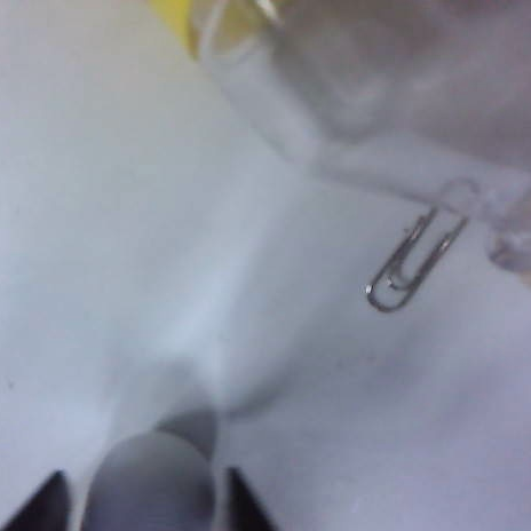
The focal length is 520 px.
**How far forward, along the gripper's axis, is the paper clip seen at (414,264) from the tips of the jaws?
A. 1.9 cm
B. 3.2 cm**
B

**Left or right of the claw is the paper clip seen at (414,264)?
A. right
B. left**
A

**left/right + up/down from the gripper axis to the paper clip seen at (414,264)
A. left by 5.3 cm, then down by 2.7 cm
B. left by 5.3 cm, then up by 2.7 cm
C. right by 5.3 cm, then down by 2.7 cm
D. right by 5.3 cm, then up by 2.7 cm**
D

